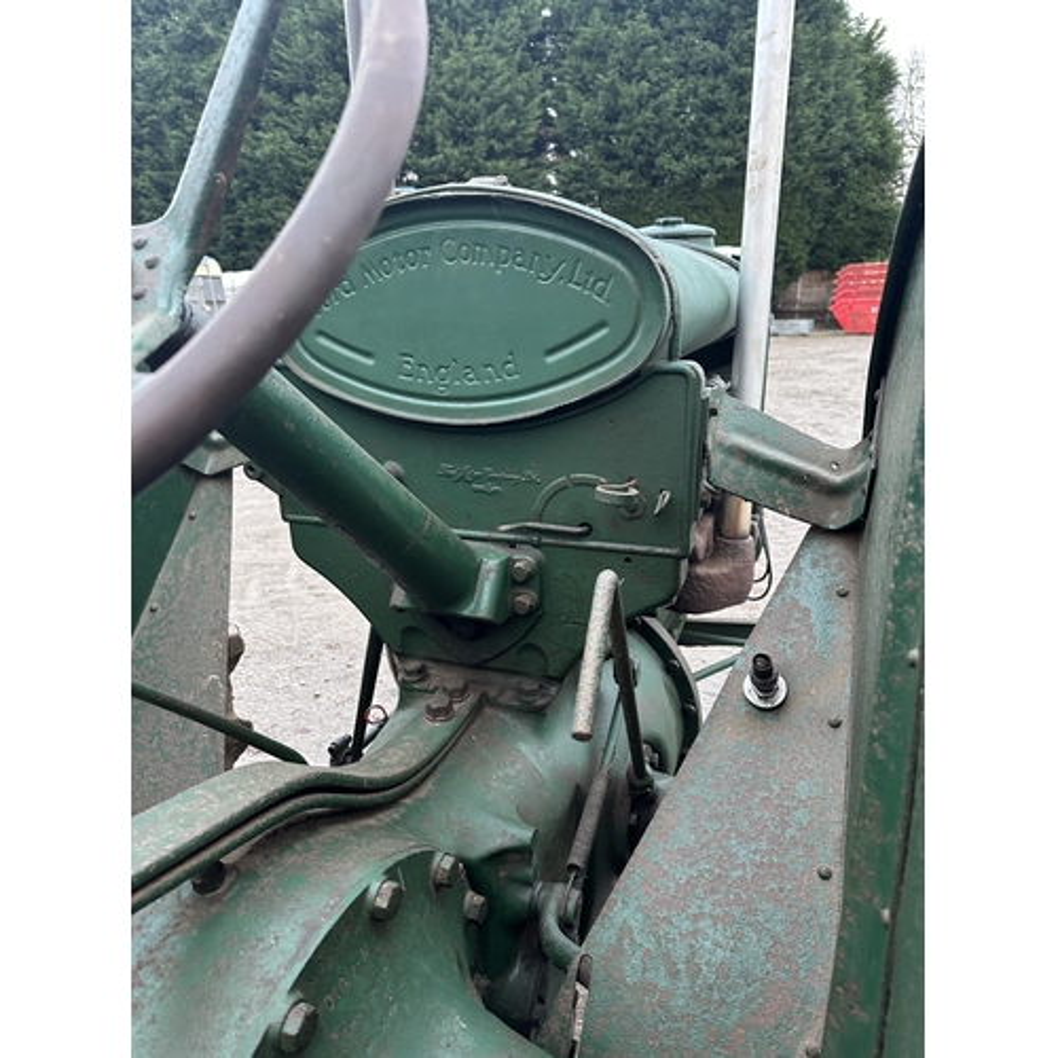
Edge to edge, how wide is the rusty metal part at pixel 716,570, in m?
0.10
